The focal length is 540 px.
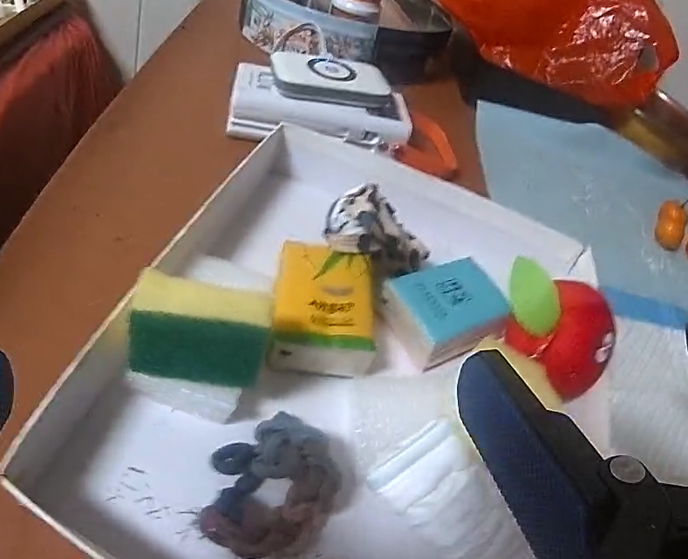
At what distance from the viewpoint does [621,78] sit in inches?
20.72

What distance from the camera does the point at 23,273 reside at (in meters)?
0.264

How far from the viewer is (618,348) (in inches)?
14.68

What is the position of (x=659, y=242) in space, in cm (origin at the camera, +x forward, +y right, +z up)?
(50.1, 34.0, 2.7)

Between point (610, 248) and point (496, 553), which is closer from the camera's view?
point (496, 553)

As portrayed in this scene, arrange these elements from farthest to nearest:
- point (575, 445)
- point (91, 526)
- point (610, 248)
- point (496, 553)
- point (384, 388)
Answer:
1. point (610, 248)
2. point (384, 388)
3. point (496, 553)
4. point (91, 526)
5. point (575, 445)

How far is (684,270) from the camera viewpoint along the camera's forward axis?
485 millimetres

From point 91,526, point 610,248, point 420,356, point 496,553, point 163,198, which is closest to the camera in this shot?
point 91,526

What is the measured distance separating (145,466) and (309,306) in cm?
11.5

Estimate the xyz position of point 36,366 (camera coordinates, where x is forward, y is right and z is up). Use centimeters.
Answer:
(23.4, -15.0, -4.8)

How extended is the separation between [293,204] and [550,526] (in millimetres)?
320

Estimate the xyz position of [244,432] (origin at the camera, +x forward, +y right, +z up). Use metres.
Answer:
(0.249, -0.045, -0.074)

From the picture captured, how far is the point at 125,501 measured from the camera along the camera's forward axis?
207 mm

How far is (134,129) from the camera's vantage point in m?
0.384

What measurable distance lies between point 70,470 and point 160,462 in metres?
0.042

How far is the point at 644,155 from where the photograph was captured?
1.937 feet

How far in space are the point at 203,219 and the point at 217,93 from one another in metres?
0.215

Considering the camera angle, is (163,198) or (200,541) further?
(163,198)

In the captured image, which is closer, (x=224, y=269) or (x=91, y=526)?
(x=91, y=526)

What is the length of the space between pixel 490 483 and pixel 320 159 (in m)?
0.256

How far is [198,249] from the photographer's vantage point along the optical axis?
29.8cm

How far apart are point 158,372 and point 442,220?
9.44 inches

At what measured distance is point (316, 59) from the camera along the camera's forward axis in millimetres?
426
